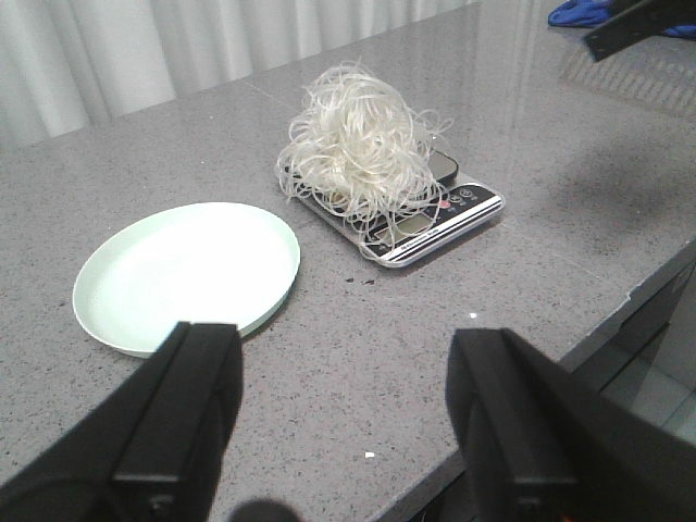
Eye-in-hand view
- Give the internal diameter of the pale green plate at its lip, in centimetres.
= 17.1
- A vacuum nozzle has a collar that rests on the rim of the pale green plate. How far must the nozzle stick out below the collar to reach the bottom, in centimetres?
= 1.6
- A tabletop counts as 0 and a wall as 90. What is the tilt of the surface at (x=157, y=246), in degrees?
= 6
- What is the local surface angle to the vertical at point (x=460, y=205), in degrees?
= 88
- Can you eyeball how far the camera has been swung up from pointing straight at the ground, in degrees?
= 50
